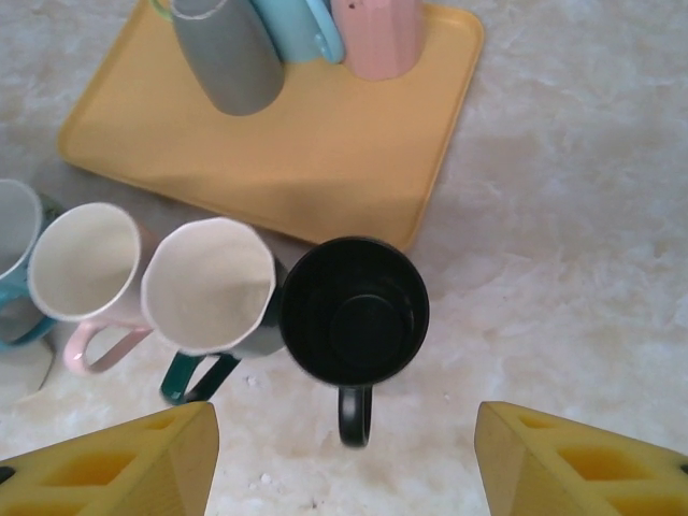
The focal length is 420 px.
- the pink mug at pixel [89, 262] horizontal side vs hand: left
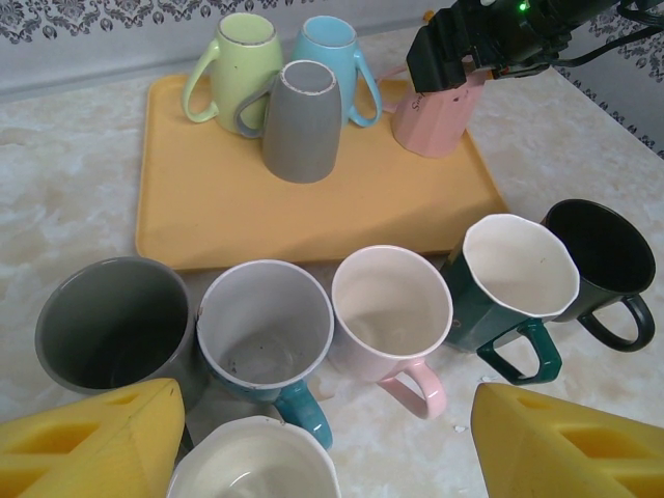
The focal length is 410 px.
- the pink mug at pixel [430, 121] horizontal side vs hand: right
